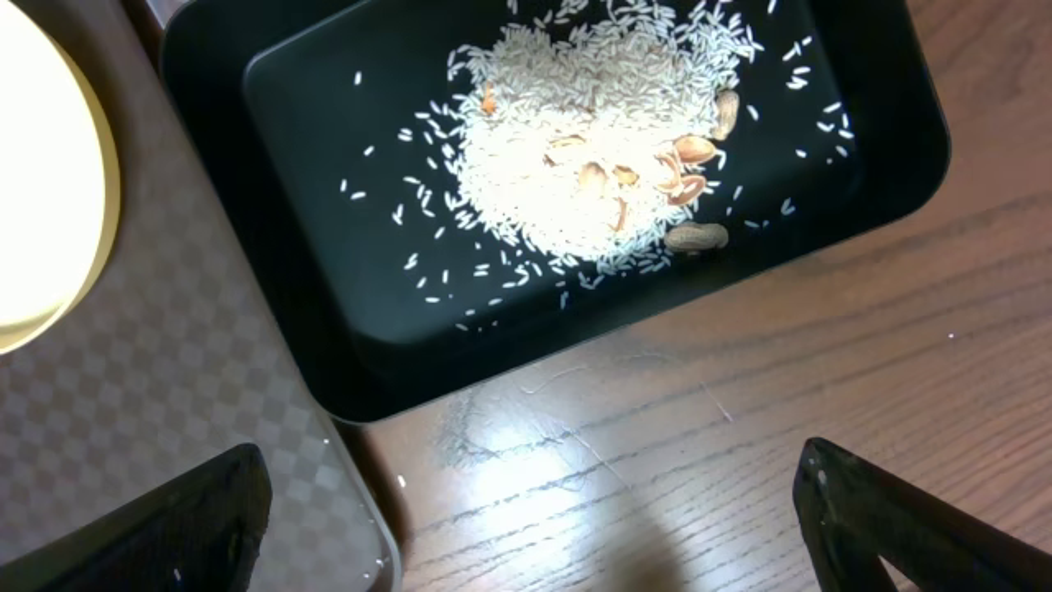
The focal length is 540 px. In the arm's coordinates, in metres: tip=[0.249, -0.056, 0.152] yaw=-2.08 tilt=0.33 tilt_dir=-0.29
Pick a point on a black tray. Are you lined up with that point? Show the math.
Black tray: at (329, 354)
Spot straight below the gripper: (547, 339)
Gap right in the image ≈ -0.101 m
Gap up in the image ≈ -0.010 m
Image right, in the arm's axes = (cos(yaw), sin(yaw)) = (cos(-2.08), sin(-2.08)) = (-0.487, -0.873)
Image up, in the arm's axes = (-sin(yaw), cos(yaw)) = (0.873, -0.487)
Move = gap right × image right + gap up × image up = -0.101 × (-0.487, -0.873) + (-0.010) × (0.873, -0.487) = (0.040, 0.093) m
Target = tip + move = (0.249, -0.056) + (0.040, 0.093) = (0.289, 0.037) m
Distance to move = √(0.040² + 0.093²) = 0.101 m
Lined up (within 0.02 m)? 0.101 ≥ 0.02, so no
